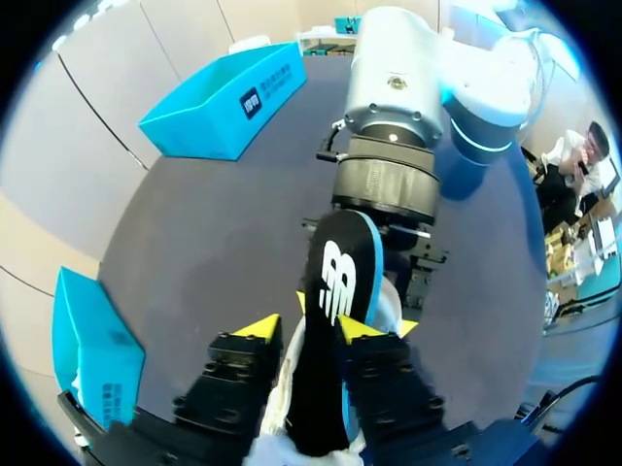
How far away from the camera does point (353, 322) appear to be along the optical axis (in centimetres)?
9.6

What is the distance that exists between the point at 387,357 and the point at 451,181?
32.4 cm

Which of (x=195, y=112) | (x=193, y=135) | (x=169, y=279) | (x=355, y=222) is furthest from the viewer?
(x=193, y=135)

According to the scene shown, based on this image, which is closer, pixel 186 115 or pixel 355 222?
pixel 355 222

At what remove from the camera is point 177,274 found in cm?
28.8

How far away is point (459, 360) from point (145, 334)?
0.49 m

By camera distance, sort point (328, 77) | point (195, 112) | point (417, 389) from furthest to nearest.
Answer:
point (328, 77), point (195, 112), point (417, 389)

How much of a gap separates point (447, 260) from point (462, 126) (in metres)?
0.17

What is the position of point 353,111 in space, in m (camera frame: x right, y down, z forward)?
(0.037, -0.108, 0.148)

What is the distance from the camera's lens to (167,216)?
346 millimetres

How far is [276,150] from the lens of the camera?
1.173 ft

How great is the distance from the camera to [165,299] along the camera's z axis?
0.27m

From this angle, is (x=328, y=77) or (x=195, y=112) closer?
(x=195, y=112)

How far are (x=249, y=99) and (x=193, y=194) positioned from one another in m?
0.22

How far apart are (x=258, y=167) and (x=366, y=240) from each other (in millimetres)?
306

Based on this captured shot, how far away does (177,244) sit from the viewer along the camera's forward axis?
12.29 inches

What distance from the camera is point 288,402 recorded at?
0.355ft

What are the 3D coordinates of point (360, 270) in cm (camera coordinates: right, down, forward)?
(2.5, 1.6, 10.0)

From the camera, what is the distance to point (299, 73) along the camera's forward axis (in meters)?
0.43

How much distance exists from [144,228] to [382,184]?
476 mm

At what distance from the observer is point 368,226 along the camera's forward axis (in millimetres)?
95

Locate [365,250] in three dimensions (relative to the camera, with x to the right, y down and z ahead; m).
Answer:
(0.027, 0.006, 0.097)

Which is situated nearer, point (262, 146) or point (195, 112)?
point (195, 112)
